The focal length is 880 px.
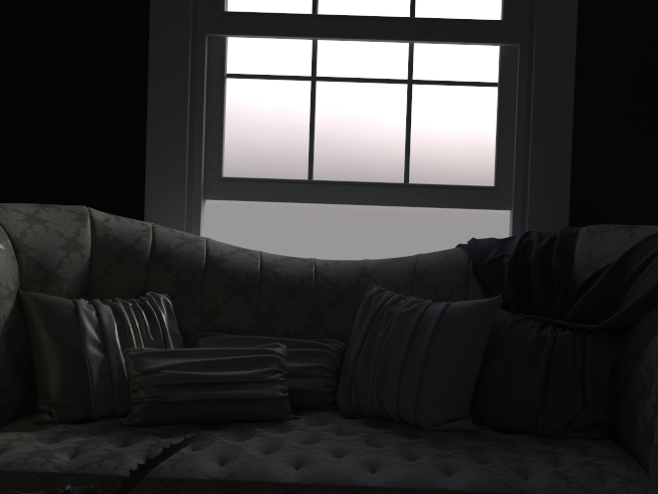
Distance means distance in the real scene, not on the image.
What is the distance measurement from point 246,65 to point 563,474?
7.73 feet

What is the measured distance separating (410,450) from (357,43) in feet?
6.56

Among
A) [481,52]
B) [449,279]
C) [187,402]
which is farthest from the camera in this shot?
[481,52]

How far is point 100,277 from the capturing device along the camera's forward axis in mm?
3282

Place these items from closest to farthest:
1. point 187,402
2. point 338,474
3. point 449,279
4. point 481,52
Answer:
point 338,474, point 187,402, point 449,279, point 481,52

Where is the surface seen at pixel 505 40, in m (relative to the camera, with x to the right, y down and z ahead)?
(0.76, -0.89, 3.77)

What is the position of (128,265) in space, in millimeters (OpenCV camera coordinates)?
(-732, 67, 3302)

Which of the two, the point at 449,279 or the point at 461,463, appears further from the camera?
the point at 449,279

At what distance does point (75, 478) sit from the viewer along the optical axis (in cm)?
242

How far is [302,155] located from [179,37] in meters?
0.73

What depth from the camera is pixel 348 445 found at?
8.61ft

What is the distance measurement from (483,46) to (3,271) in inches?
85.9

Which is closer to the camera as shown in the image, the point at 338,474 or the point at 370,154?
the point at 338,474

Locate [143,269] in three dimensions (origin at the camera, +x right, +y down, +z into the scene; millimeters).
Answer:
(-681, 83, 3317)

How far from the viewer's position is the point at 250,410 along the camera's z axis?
2.86 m

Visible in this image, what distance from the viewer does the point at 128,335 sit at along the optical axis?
9.89 ft

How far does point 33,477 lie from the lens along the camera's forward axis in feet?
7.96

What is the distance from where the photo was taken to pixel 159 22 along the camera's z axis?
3.87 metres

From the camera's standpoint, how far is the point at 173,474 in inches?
94.7

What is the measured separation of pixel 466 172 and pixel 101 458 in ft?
6.83

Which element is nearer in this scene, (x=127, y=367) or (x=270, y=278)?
(x=127, y=367)

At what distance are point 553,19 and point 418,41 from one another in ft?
1.93

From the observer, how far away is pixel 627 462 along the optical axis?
2.54 m
